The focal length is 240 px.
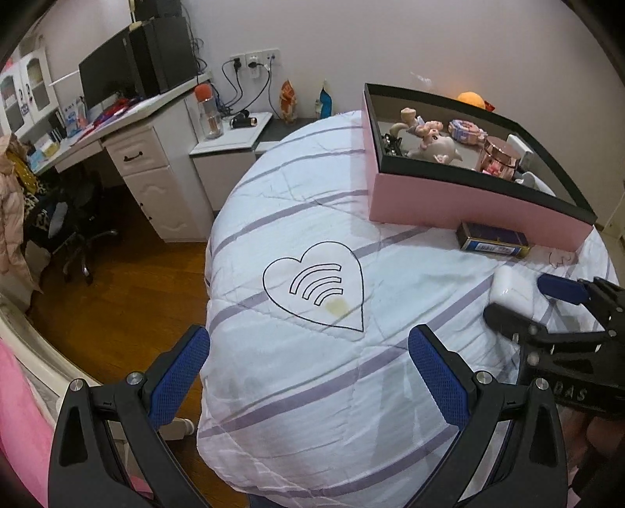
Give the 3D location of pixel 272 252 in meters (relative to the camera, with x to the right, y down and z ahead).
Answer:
(-0.024, -0.004, 0.167)

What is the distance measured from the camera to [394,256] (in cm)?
16.0

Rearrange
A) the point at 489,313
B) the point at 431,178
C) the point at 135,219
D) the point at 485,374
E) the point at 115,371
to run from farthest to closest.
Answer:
1. the point at 135,219
2. the point at 115,371
3. the point at 431,178
4. the point at 489,313
5. the point at 485,374

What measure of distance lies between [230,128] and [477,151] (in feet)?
3.408

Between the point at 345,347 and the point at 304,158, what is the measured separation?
0.639ft

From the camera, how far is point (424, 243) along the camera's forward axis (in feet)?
0.548

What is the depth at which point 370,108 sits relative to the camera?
0.668 feet

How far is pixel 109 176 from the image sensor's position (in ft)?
4.844

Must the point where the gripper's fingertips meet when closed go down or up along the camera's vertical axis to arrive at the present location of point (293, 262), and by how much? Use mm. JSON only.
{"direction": "up", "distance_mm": 32}

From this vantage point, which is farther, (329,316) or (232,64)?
(232,64)

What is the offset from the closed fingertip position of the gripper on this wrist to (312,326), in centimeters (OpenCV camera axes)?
(0.3, 0.4, 0.3)

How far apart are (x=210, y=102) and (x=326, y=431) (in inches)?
43.02

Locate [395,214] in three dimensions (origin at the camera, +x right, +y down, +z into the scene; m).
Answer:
(0.069, -0.033, 0.176)

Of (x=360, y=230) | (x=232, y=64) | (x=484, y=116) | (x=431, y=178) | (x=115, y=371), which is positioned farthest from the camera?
(x=232, y=64)

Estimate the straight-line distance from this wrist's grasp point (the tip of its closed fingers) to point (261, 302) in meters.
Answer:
0.032

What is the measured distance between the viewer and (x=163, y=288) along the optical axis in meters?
0.999

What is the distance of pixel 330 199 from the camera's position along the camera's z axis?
7.81 inches

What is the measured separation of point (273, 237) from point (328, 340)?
8.5cm

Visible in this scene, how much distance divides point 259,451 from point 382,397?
0.236ft

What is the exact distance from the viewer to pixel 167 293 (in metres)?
0.983

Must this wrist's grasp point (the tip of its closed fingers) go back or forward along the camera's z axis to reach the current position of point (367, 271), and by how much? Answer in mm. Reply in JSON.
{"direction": "forward", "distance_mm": 23}

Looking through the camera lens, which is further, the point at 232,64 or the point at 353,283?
the point at 232,64

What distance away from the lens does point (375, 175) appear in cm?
15.6

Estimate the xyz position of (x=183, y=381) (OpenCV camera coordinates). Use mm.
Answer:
(-49, 49, 77)

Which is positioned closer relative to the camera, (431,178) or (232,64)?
(431,178)

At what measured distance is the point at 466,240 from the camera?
157 mm

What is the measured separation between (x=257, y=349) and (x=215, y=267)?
0.251 ft
